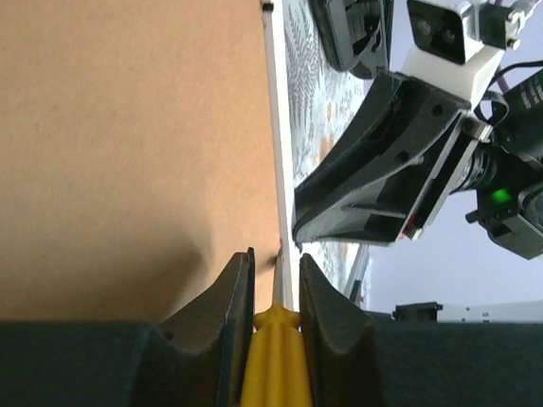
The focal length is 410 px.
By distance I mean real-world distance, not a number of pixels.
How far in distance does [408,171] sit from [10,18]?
0.227 meters

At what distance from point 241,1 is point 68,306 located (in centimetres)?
13.2

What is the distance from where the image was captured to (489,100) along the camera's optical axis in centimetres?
29.4

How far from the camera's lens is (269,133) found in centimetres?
20.6

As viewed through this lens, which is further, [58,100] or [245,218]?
[245,218]

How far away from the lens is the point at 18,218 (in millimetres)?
78

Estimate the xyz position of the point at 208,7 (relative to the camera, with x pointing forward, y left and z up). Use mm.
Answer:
(142, 22, 68)

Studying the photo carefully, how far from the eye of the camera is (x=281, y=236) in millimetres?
235

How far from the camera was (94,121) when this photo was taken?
0.095 meters

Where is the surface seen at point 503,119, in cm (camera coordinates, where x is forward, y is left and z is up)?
(28.4, -16.5, 6.0)

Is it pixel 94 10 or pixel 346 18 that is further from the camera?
pixel 346 18

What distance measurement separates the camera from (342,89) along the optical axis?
516mm

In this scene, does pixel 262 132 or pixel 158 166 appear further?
pixel 262 132

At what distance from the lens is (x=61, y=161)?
87 millimetres

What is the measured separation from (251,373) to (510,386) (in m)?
0.061

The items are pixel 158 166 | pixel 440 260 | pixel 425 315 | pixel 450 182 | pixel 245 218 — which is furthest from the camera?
pixel 440 260

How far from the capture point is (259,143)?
193 millimetres

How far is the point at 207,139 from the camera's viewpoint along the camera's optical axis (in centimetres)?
14.5

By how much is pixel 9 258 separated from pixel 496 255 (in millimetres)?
936

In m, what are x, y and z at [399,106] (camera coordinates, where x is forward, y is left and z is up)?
(0.261, -0.083, 0.063)

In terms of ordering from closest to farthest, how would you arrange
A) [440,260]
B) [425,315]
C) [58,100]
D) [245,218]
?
1. [58,100]
2. [245,218]
3. [425,315]
4. [440,260]

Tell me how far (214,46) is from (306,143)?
0.723ft
